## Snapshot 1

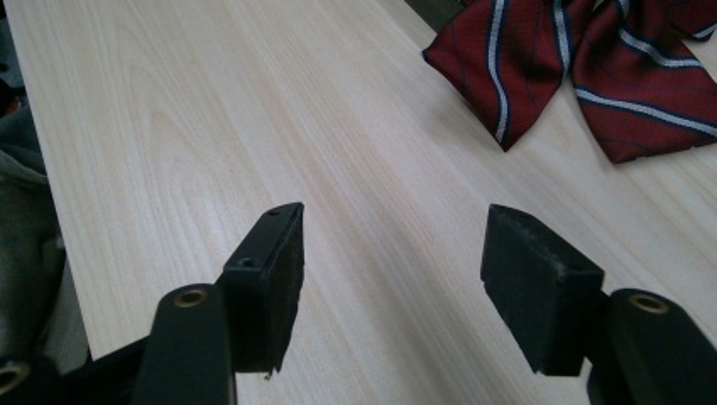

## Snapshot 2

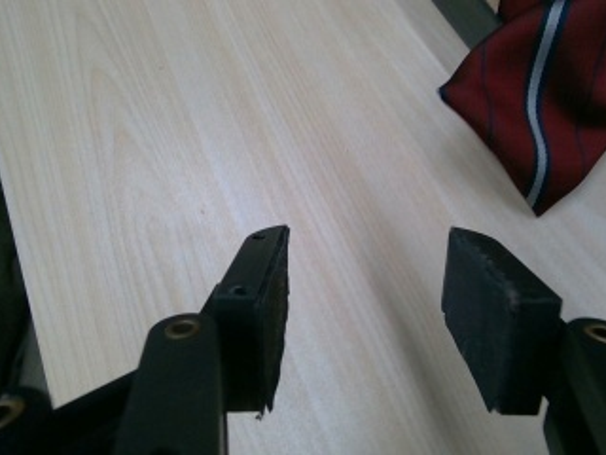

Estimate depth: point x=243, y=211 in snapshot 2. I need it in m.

0.181 metres

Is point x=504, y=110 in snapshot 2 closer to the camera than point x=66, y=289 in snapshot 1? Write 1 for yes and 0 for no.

1

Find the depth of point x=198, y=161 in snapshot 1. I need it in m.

0.197 metres

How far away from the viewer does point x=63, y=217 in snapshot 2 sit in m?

0.207 metres

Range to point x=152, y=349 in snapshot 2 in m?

0.065 metres

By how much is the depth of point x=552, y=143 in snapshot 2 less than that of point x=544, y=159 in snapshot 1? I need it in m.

0.032 metres

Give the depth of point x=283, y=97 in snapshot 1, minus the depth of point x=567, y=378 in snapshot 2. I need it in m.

0.143 metres

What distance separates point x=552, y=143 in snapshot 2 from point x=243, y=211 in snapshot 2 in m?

0.123 metres

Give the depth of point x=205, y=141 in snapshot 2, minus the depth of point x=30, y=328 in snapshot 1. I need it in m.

-0.041 metres

